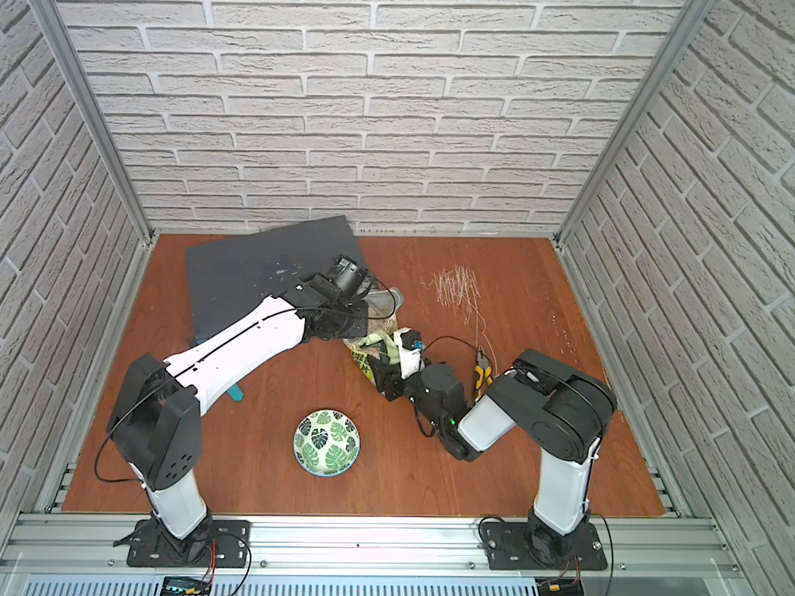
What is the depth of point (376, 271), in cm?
114.8
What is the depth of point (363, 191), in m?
1.17
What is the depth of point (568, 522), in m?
0.62
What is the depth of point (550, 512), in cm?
63.4
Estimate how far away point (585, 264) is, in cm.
117.4
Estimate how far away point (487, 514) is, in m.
0.79
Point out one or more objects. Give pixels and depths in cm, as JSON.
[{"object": "aluminium front rail", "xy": [330, 546], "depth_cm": 77.4}, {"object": "leaf pattern breakfast bowl", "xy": [327, 442], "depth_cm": 85.8}]
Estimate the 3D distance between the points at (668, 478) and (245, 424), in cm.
86.0
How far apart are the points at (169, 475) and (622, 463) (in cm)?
83.7
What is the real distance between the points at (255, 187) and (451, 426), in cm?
75.1
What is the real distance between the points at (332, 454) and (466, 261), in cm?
62.2
